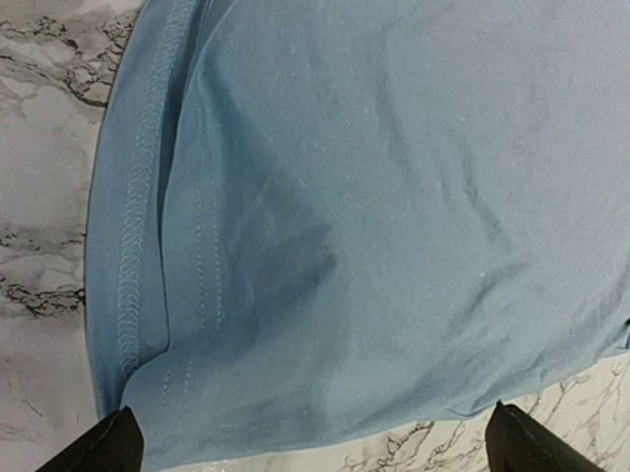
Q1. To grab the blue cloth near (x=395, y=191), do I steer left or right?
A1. Right

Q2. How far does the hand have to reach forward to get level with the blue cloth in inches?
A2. 4.3 in

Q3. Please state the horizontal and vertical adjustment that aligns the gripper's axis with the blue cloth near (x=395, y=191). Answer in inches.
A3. 1.4 in to the right, 0.9 in up

